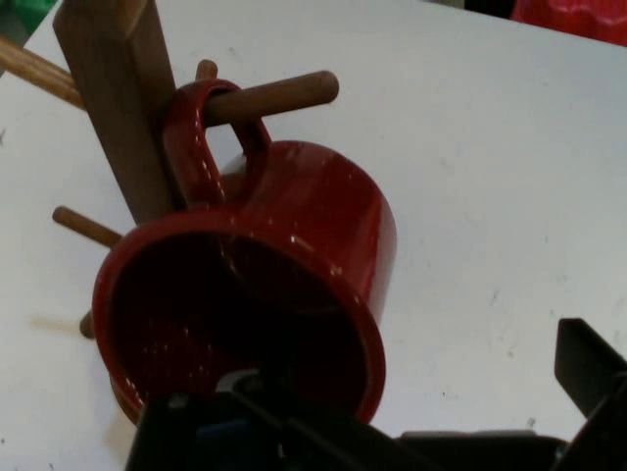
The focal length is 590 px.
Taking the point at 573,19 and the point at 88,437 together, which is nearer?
the point at 88,437

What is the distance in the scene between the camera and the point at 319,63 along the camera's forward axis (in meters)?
0.60

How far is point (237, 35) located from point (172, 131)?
1.478 ft

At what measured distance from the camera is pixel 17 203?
506 mm

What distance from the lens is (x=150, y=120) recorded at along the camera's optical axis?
7.71 inches

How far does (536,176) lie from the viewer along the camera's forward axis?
0.54 metres

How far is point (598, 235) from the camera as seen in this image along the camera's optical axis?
506 mm

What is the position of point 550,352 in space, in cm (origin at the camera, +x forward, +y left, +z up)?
(45.3, -17.9, -9.0)

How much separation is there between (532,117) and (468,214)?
13.2 cm

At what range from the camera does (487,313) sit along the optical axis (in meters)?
0.47

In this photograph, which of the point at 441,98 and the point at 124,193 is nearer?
the point at 124,193

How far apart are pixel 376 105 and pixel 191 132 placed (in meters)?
0.40

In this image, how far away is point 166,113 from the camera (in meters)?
0.20

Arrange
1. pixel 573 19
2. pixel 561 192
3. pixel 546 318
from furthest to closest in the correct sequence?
pixel 573 19
pixel 561 192
pixel 546 318

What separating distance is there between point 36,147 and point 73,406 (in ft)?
0.79

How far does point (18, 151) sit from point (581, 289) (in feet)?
1.63

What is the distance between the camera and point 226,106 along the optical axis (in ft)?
0.63

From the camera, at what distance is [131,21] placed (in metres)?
0.17

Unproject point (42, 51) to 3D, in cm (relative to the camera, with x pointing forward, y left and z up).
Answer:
(58.7, 26.6, 18.0)

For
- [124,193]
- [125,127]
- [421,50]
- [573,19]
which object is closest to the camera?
[125,127]

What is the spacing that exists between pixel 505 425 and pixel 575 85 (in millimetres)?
348

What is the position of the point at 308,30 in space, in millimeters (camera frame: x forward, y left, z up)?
(617, 6, 211)

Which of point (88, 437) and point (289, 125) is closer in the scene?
point (88, 437)
